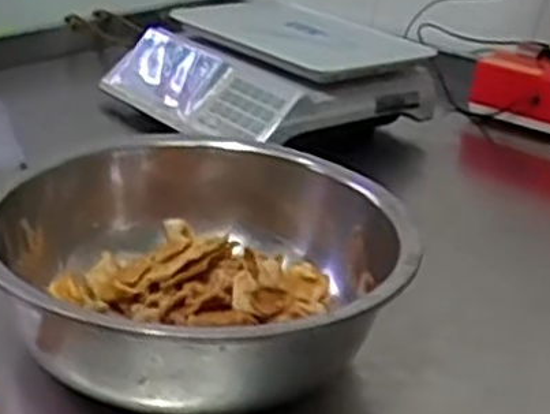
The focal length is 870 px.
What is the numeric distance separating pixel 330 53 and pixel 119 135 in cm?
29.1

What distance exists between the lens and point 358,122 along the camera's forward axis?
1023mm

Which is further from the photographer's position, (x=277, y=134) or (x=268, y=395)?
(x=277, y=134)

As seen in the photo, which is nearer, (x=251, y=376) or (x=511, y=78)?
(x=251, y=376)

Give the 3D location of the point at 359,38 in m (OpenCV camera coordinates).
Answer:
(0.107, -0.212, 1.096)

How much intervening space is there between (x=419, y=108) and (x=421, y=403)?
524 mm

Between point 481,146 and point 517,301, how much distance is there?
395mm

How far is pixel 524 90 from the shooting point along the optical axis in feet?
3.656

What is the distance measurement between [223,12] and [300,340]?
68.9cm

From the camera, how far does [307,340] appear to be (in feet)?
1.834

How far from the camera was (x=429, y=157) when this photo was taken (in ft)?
3.610

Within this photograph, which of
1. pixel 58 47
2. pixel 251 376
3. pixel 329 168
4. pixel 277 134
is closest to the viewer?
pixel 251 376

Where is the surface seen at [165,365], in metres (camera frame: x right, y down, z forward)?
(-0.071, 0.102, 0.574)

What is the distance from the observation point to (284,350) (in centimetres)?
56.4

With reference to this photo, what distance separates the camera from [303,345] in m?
0.561

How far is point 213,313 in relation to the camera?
0.628 metres

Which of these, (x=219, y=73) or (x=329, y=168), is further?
(x=219, y=73)

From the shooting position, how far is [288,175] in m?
0.818

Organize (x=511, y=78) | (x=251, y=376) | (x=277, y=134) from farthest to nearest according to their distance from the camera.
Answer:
1. (x=511, y=78)
2. (x=277, y=134)
3. (x=251, y=376)

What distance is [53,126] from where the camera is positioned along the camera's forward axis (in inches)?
45.22

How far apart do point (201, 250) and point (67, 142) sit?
471mm

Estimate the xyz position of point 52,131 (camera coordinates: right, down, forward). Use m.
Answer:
(-0.285, -0.097, 1.132)

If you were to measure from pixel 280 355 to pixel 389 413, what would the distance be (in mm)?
127
